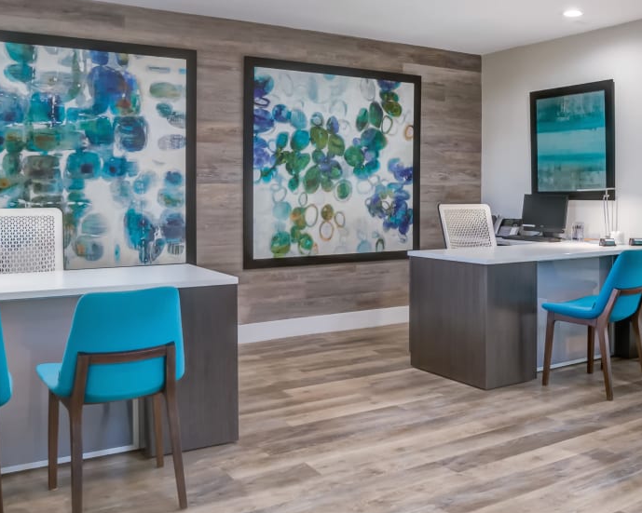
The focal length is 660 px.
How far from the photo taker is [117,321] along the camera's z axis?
2.31 meters

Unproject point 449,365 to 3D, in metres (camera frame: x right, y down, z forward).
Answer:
(0.82, 0.70, 4.35)

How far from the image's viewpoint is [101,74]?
4.49 m

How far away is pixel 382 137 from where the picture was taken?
5892 mm

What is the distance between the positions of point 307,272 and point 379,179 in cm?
109

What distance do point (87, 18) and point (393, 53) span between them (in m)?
2.70

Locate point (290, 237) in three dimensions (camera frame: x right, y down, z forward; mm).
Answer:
(-254, -154, 5437)

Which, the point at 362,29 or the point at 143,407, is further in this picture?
the point at 362,29

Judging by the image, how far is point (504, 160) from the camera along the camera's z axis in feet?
20.9

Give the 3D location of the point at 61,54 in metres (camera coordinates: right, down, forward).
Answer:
(-1.74, -1.36, 4.34)

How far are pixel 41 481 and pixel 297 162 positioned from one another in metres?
3.32

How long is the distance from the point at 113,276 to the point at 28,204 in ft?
5.37

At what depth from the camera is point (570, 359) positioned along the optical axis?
15.9ft

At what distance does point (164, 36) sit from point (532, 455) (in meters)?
3.65

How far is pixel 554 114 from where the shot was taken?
231 inches

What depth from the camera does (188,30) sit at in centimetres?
484

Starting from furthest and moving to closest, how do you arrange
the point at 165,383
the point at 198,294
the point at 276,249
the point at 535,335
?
the point at 276,249
the point at 535,335
the point at 198,294
the point at 165,383

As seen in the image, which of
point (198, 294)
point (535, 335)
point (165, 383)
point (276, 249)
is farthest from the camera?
point (276, 249)

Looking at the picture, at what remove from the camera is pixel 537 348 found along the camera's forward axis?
179 inches

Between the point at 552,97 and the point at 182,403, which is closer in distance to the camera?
the point at 182,403

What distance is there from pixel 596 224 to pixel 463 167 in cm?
138

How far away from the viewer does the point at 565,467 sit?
118 inches

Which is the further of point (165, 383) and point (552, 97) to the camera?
point (552, 97)
